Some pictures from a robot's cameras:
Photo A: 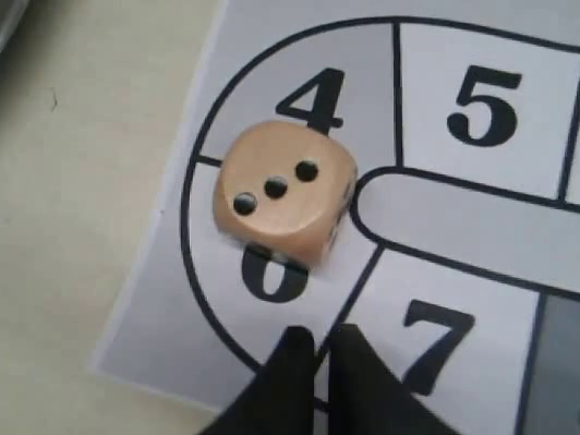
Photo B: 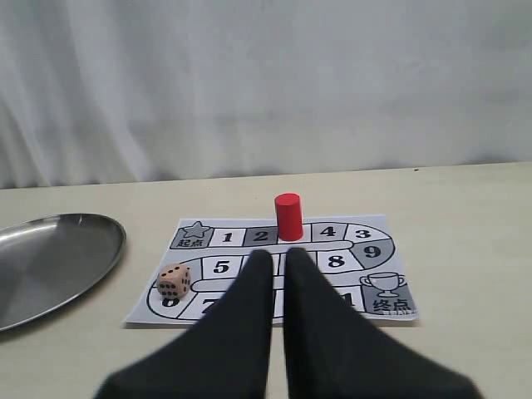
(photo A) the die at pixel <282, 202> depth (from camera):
4.8in
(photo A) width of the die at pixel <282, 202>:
1.2in
